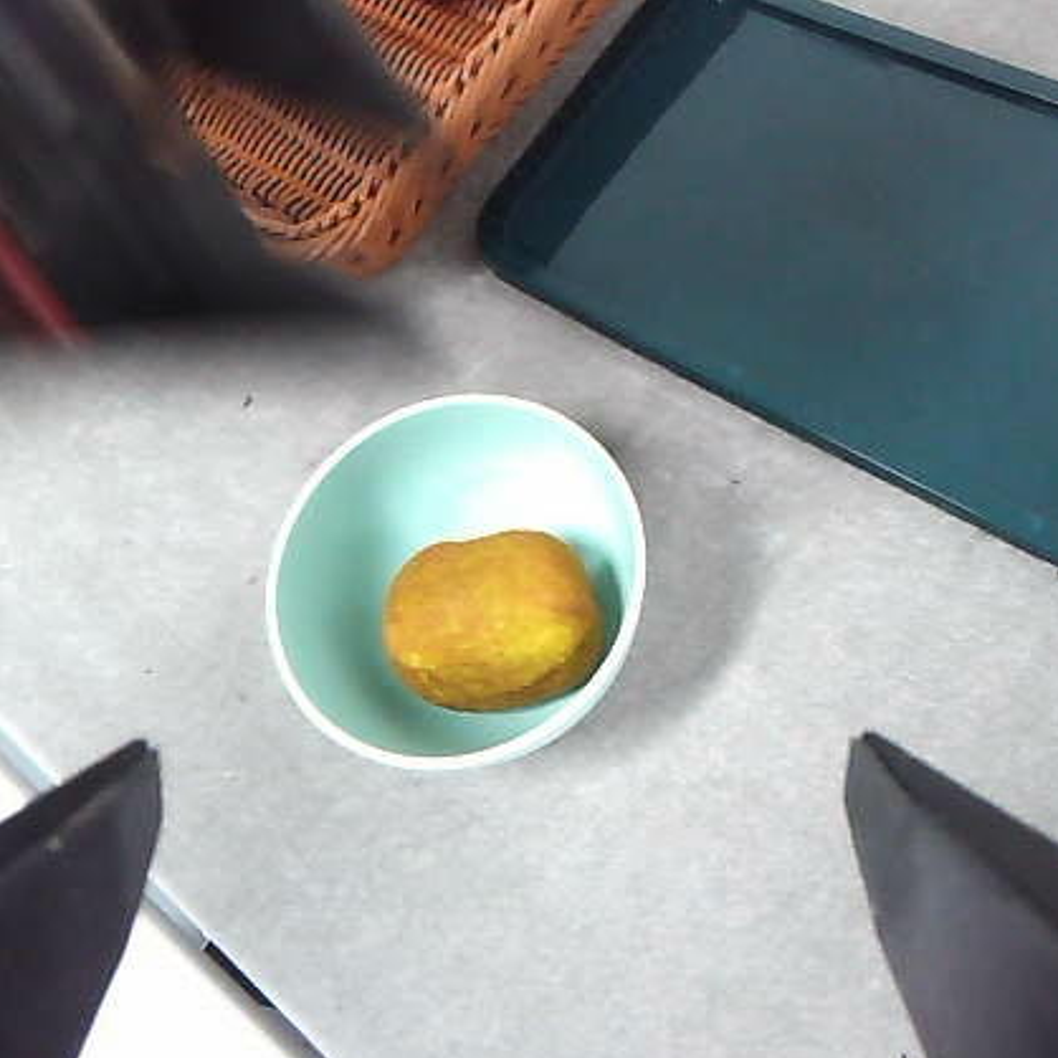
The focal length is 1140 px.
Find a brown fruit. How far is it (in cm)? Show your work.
Location: (494, 623)
Opposite edges: (383, 641), (598, 605)
Size in the image = sqrt((598 - 383)**2 + (641 - 605)**2) = 218 px
Real size ~ 6.9 cm
Depth = focal length * real size / size in the image = 1140 * 6.9 / 218 = 36.1 cm
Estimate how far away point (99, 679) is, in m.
0.428
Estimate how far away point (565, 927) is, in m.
0.350
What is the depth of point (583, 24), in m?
0.472
